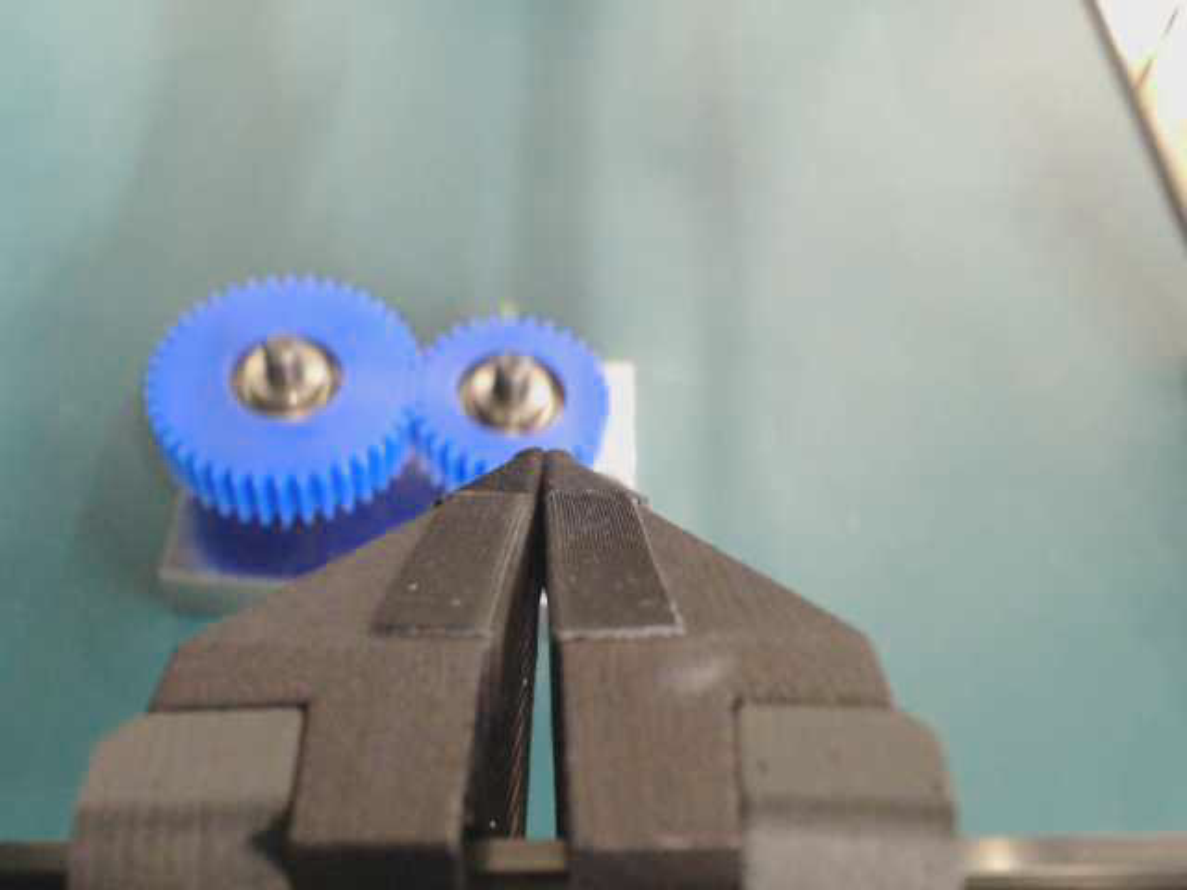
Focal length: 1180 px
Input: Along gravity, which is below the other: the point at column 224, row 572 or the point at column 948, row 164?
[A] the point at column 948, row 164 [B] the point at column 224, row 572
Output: A
